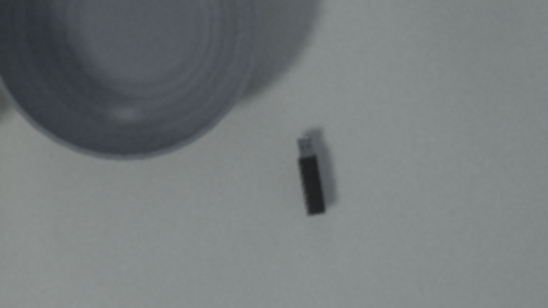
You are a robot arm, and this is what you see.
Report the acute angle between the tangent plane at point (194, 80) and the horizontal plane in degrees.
32 degrees
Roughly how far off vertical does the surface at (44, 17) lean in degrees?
51 degrees
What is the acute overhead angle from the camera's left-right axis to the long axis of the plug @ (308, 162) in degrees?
80 degrees
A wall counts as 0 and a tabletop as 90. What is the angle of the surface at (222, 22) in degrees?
54 degrees
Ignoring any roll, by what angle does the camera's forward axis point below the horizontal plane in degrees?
82 degrees
